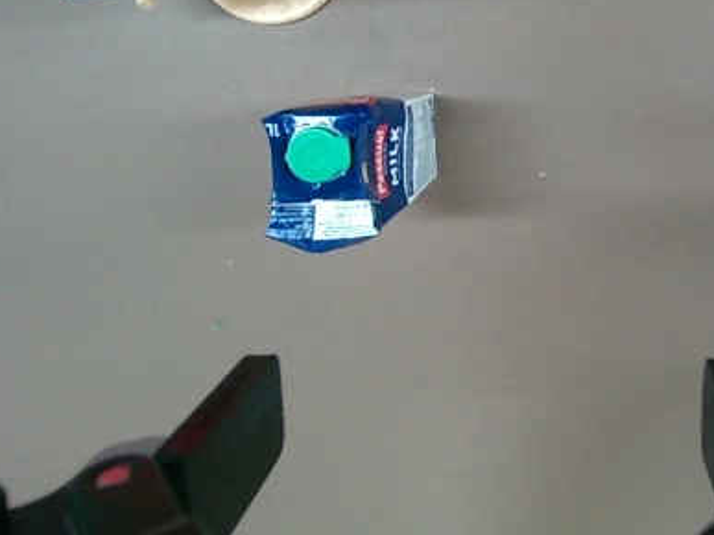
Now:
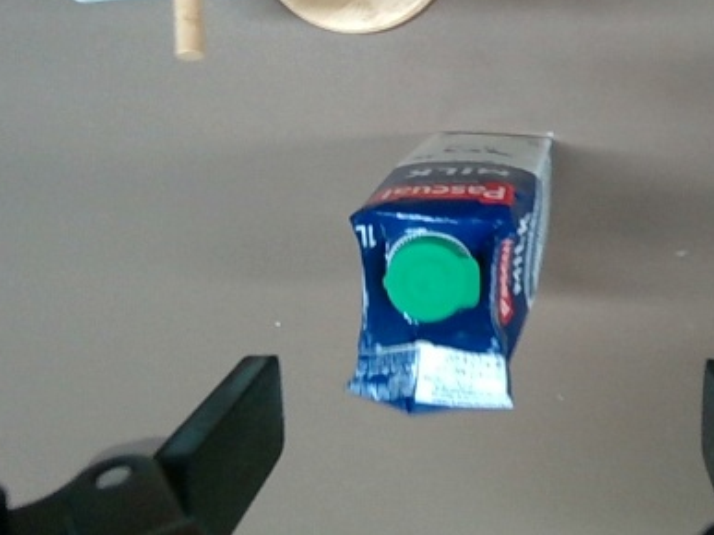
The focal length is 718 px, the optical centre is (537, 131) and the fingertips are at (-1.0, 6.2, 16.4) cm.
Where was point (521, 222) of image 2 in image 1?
[392, 131]
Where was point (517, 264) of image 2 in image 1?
[393, 164]
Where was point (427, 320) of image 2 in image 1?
[315, 181]
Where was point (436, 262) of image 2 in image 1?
[319, 142]
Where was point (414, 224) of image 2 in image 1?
[306, 122]
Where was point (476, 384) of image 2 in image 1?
[352, 221]
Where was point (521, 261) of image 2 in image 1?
[396, 163]
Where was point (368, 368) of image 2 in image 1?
[278, 217]
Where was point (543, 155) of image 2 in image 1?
[421, 99]
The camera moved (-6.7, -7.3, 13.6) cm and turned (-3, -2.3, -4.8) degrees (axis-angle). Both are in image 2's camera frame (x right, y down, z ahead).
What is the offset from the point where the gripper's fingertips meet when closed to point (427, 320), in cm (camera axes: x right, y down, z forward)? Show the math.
In image 1: (315, 181)
Lens distortion: small
Without the rotation = (315, 181) rotated by (3, 2.3, 4.8) degrees = (345, 126)
Shift in y = 126 - 320 = -194 px
Pixels from centre = 126 - 131 = -5 px
Depth = (focal length * move down - pixels from centre * move ahead) / shift = (718 * (-7.3) - (-5) * 13.6) / (-194) = (-5241.4 - (-68)) / (-194) = -5173.4 / (-194) = 26.7 cm
Right of the camera = (x - centre x) * depth / focal length = (427 - 537) * 26.7 / 718 = -4.1 cm
Down from the camera = (y - centre y) * depth / focal length = (320 - 131) * 26.7 / 718 = 7.0 cm
Offset = (right, down, depth) - fingertips = (-4.1, 7.0, 26.7) - (-1.0, 6.2, 16.4) = (-3.1, 0.8, 10.3) cm
If I closed now, would that point be between the fingertips? no
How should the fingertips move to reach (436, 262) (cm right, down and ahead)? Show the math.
In image 1: (319, 142)
Lens distortion: small
Without the rotation = (319, 142) rotated by (3, 2.3, 4.8) degrees = (351, 88)
Shift in y = 88 - 262 = -174 px
Pixels from centre = 88 - 131 = -43 px
Depth = (focal length * move down - pixels from centre * move ahead) / shift = (718 * (-7.3) - (-43) * 13.6) / (-174) = (-5241.4 - (-584.8)) / (-174) = -4656.6 / (-174) = 26.8 cm
Right of the camera = (x - centre x) * depth / focal length = (436 - 537) * 26.8 / 718 = -3.8 cm
Down from the camera = (y - centre y) * depth / focal length = (262 - 131) * 26.8 / 718 = 4.9 cm
Offset = (right, down, depth) - fingertips = (-3.8, 4.9, 26.8) - (-1.0, 6.2, 16.4) = (-2.8, -1.3, 10.4) cm
If I closed now, would that point be between the fingertips? no
